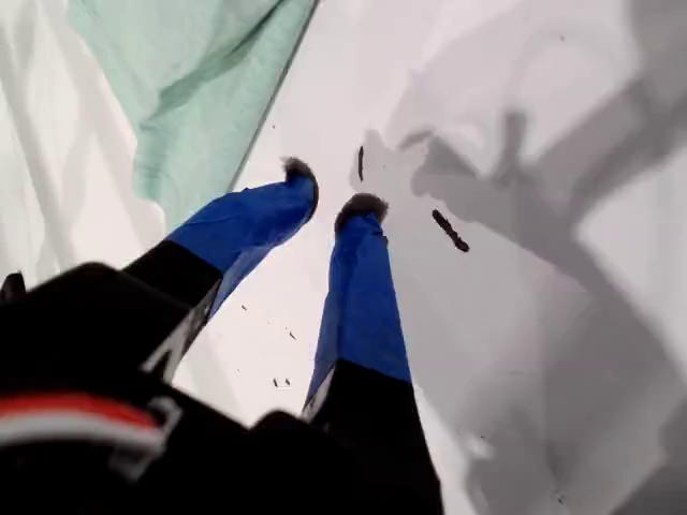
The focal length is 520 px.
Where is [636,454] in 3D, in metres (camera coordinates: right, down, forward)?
(0.071, 0.047, 0.127)

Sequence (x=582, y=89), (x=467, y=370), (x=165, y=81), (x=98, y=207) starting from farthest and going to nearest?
(x=98, y=207), (x=165, y=81), (x=467, y=370), (x=582, y=89)

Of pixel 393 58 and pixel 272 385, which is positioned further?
pixel 272 385

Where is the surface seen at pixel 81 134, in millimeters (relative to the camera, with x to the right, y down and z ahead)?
(-177, -84, 362)

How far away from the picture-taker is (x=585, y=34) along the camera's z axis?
0.374ft

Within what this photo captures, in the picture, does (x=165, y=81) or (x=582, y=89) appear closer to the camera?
(x=582, y=89)

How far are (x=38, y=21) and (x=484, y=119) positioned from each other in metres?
0.372

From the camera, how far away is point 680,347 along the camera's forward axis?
115mm

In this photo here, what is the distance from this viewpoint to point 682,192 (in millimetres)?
108

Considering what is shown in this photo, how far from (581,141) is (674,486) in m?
0.082

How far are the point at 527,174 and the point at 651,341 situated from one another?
4.7cm

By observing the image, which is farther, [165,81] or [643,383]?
[165,81]

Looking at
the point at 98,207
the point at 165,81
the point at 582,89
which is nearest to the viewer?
the point at 582,89

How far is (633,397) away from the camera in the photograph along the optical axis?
0.124 metres

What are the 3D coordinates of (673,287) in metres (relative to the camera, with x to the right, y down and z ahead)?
(0.071, 0.006, 0.113)

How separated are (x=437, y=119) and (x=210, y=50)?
105 millimetres

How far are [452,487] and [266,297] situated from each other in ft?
0.350

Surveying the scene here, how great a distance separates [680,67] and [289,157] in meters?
0.127

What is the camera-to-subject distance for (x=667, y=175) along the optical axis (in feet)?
0.358

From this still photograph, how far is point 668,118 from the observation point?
0.350ft

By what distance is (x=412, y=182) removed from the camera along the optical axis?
0.157 meters

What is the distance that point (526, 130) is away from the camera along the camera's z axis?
0.128m

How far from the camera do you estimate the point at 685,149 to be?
0.106 metres
